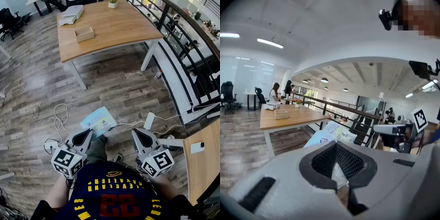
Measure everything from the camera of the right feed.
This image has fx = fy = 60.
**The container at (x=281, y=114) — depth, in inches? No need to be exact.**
27 in

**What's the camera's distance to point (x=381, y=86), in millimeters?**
4812 mm

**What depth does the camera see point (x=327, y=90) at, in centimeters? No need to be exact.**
825 cm

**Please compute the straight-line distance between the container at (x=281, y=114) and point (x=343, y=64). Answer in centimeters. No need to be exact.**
502 cm

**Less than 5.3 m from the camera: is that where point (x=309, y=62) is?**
yes

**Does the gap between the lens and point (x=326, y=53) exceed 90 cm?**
yes

